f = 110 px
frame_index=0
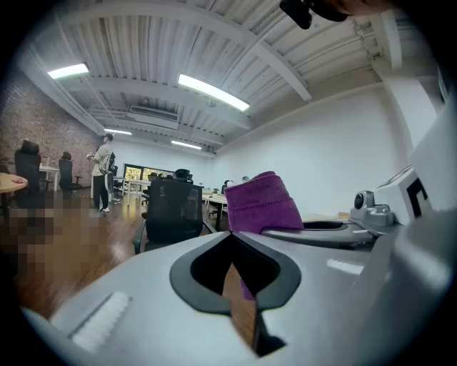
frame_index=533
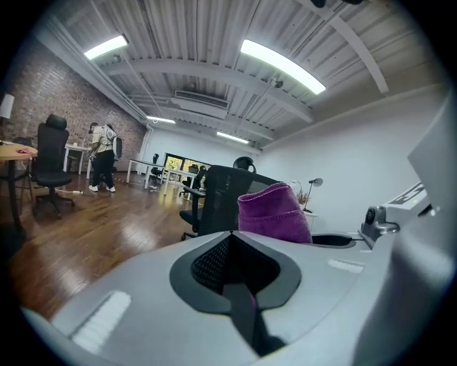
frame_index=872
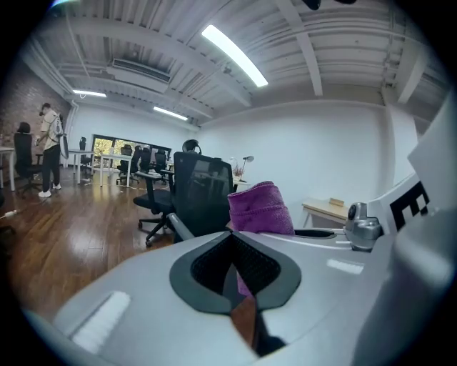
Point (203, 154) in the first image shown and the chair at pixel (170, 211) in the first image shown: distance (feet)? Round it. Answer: 15
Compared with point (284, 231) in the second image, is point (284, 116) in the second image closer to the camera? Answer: No
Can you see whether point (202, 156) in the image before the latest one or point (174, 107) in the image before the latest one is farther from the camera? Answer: point (202, 156) in the image before the latest one
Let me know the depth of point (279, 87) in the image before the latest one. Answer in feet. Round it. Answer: 4
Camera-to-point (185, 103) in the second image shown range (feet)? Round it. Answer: 8
